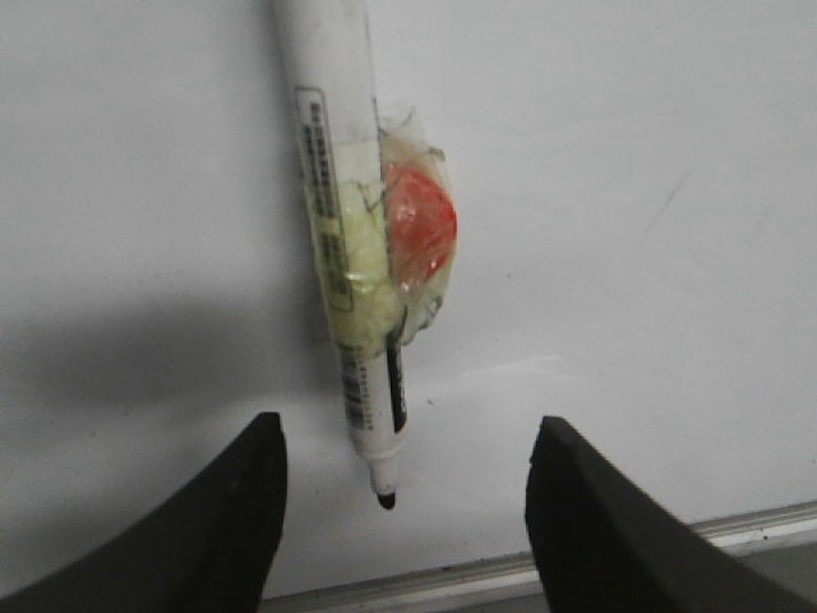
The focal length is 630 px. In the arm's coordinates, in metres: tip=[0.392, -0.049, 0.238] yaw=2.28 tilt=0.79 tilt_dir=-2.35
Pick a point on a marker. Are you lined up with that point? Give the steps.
Marker: pixel (324, 35)
Spot straight below the gripper: (420, 505)
Gap right in the image ≈ -0.013 m
Gap up in the image ≈ 0.064 m
Image right, in the arm's axes = (cos(yaw), sin(yaw)) = (cos(2.28), sin(2.28)) = (-0.651, 0.759)
Image up, in the arm's axes = (-sin(yaw), cos(yaw)) = (-0.759, -0.651)
Move = gap right × image right + gap up × image up = -0.013 × (-0.651, 0.759) + 0.064 × (-0.759, -0.651) = (-0.040, -0.052) m
New position = tip + move = (0.392, -0.049) + (-0.040, -0.052) = (0.352, -0.101) m
Distance to move = √((-0.040)² + (-0.052)²) = 0.066 m
Lined up (within 0.02 m)? 0.066 ≥ 0.02, so no
